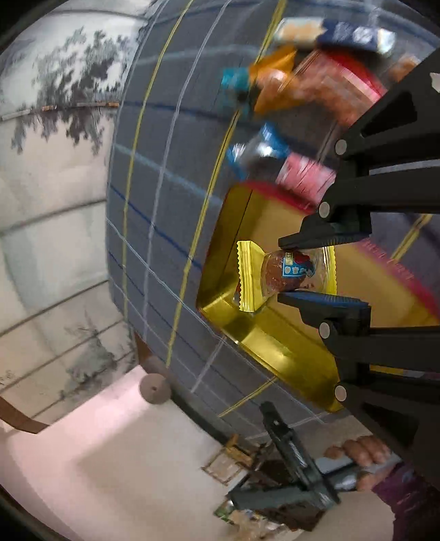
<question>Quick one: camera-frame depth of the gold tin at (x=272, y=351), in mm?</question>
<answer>243 mm</answer>
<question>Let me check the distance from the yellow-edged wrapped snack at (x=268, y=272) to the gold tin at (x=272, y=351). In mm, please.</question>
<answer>174 mm</answer>
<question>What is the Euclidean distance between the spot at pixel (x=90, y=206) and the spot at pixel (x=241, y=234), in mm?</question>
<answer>963 mm</answer>
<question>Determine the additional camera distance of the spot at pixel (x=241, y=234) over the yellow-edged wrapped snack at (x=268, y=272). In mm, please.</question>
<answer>122 mm</answer>
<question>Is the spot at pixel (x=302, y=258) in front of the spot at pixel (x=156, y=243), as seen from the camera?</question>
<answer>yes</answer>
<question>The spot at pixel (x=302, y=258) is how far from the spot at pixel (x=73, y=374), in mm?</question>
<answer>1937 mm</answer>
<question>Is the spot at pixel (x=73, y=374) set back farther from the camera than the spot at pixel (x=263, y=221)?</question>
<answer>yes</answer>
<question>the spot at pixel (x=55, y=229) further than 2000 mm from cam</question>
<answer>no</answer>
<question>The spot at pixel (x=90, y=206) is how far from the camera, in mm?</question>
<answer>868 mm</answer>
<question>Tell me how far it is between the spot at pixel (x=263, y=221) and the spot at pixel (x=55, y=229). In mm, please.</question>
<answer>1007 mm</answer>
